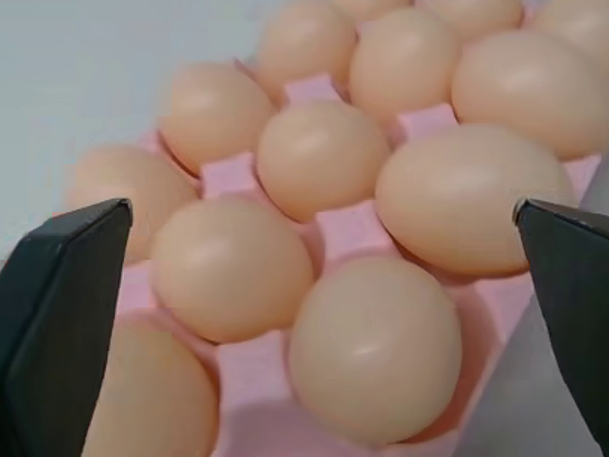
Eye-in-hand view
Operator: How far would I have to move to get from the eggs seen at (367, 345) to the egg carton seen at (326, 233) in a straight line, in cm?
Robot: About 4.2 centimeters.
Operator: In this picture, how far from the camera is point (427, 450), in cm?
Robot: About 13.0 centimeters.
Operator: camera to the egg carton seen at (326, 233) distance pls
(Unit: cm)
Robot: About 16.2 centimeters.
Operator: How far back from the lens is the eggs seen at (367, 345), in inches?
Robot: About 5.1 inches.
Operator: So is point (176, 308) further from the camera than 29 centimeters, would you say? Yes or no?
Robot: No.
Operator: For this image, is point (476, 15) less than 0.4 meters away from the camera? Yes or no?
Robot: Yes.
